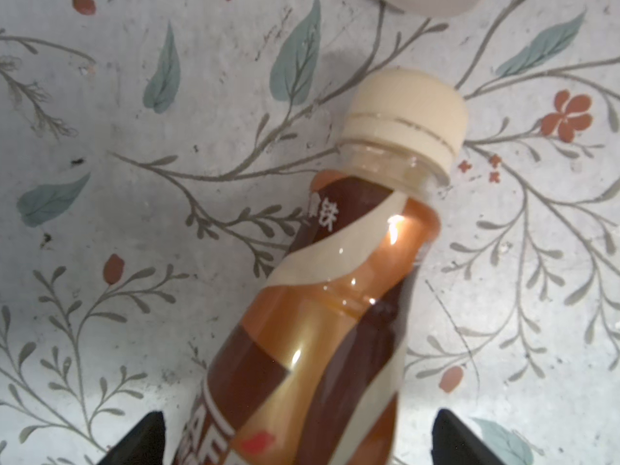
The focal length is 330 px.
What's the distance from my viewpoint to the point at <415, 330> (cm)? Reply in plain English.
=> The camera sees the point at <415, 330> at a depth of 12.1 cm.
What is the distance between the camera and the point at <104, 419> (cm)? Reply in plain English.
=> From where the picture was taken, the point at <104, 419> is about 12.9 cm away.
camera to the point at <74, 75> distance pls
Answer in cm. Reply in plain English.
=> From the viewpoint of this photo, the point at <74, 75> is 11.1 cm away.
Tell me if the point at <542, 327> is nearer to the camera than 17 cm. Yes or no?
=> Yes
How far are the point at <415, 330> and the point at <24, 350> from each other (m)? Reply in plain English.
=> The distance of the point at <415, 330> from the point at <24, 350> is about 0.155 m.
